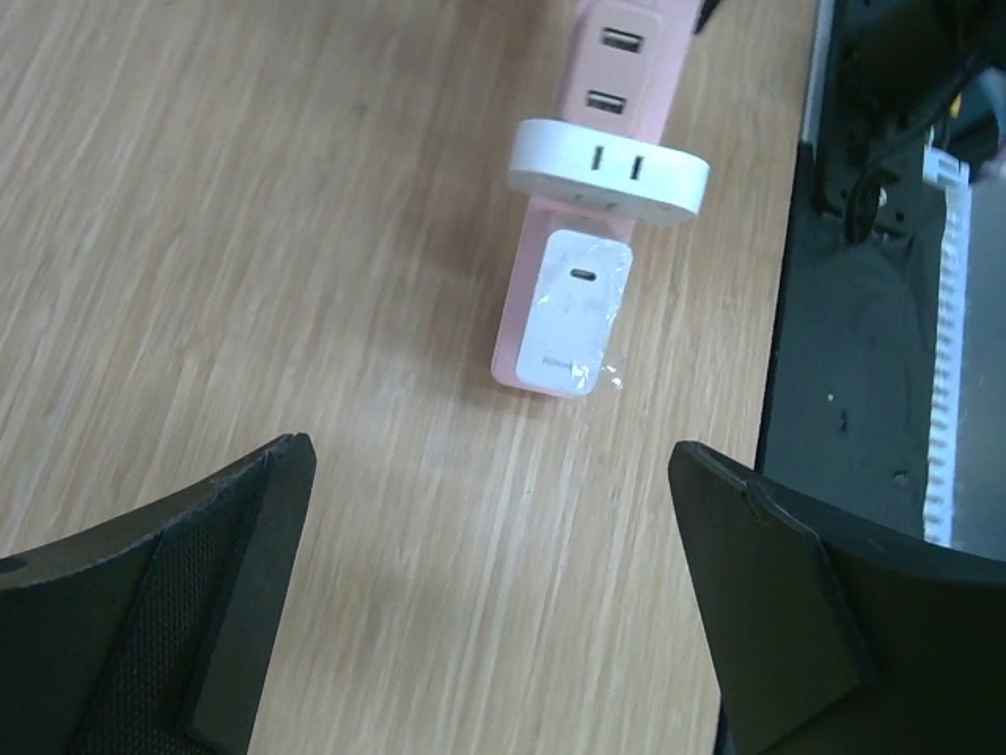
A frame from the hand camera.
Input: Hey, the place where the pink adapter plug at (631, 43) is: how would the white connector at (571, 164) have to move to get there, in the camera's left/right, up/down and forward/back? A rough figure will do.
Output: 18 mm to the right, then 37 mm up, then 1 mm back
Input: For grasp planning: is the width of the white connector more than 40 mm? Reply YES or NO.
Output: NO
